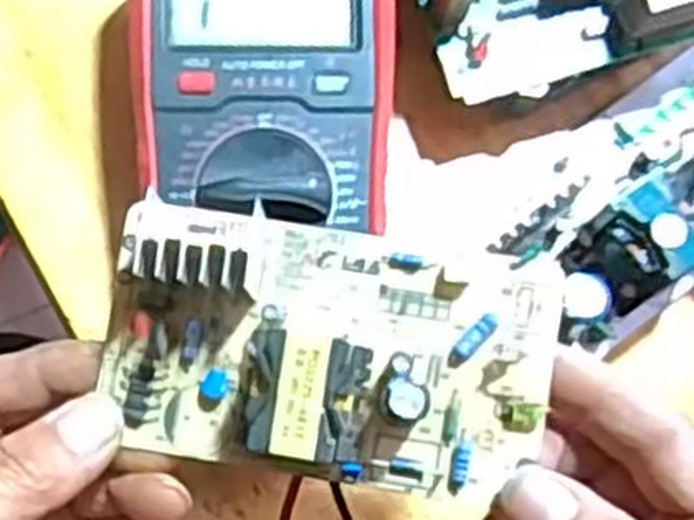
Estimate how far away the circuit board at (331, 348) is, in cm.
31.1
